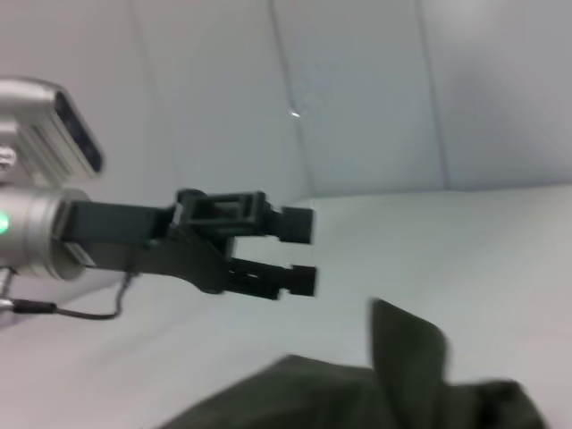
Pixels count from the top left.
Distance of point (357, 108) from camera < 800 mm? Return a boolean. false
Could you figure out which of point (319, 245) and point (143, 341) is farther away? Tell me briefly. Point (319, 245) is the more distant one.
Say whether point (375, 281) sits closer to the lens than point (450, 128) does. Return a boolean. true
Who's closer to the camera, point (234, 155) or point (498, 48)? Tell me briefly. The closer one is point (498, 48).
